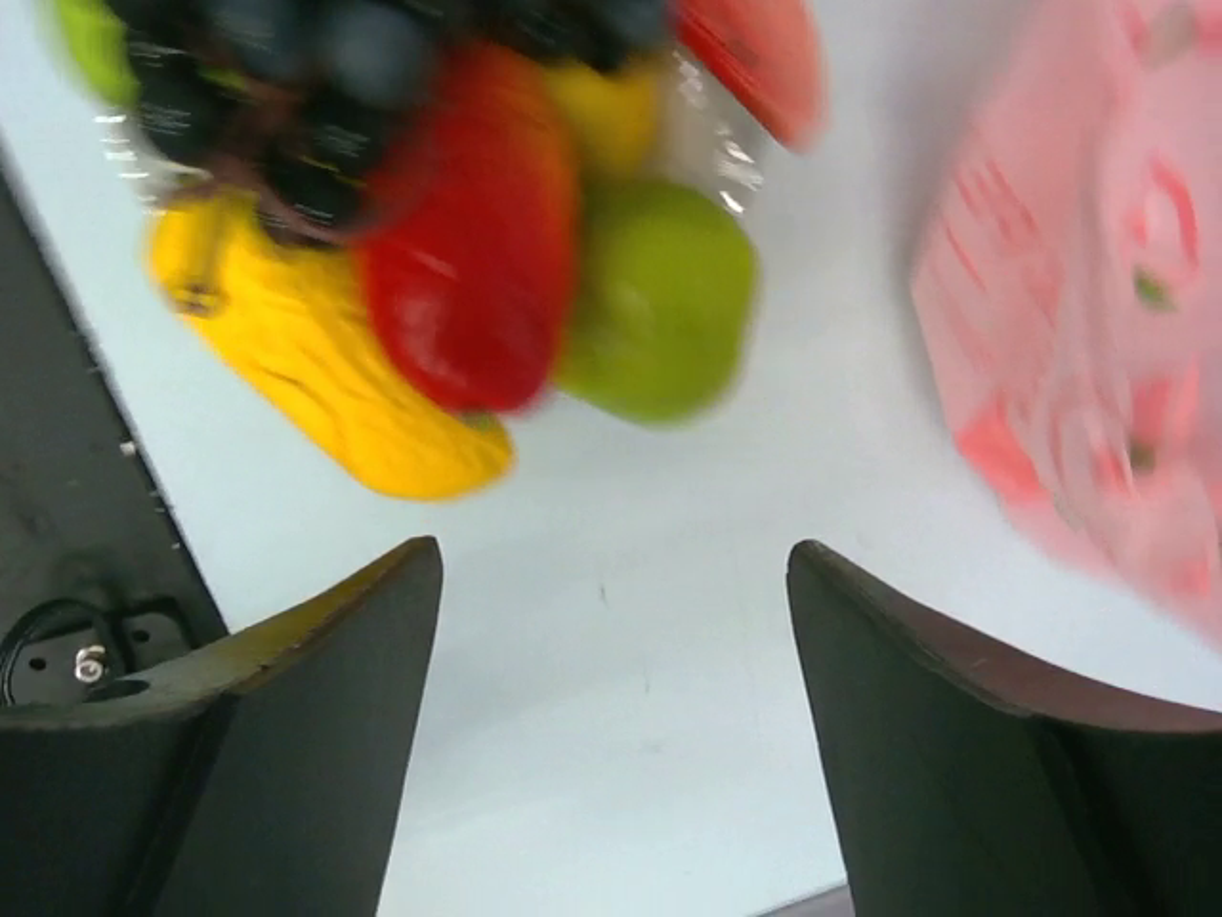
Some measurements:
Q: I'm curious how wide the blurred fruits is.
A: 4.7cm
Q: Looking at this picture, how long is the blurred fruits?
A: 7.9cm
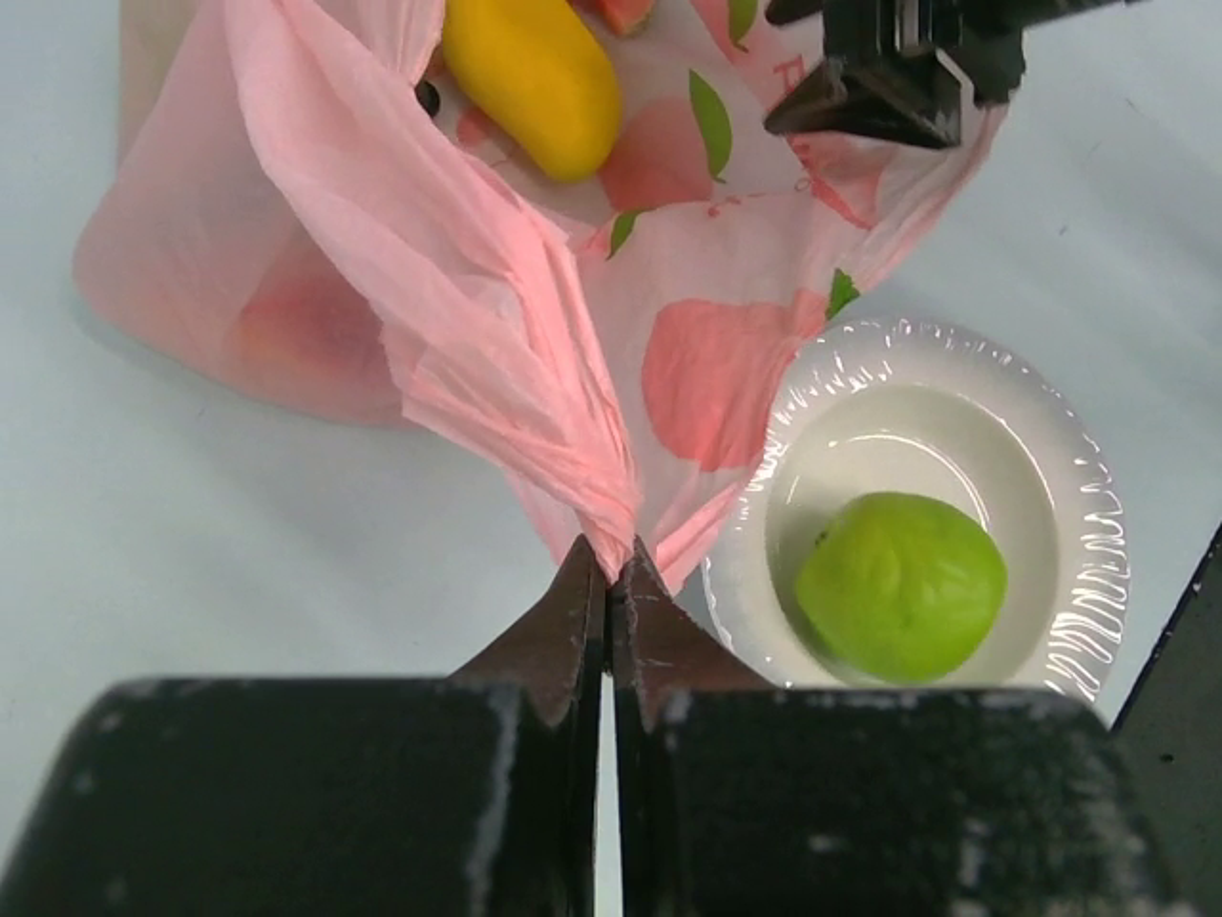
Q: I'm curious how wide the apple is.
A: 7.4cm
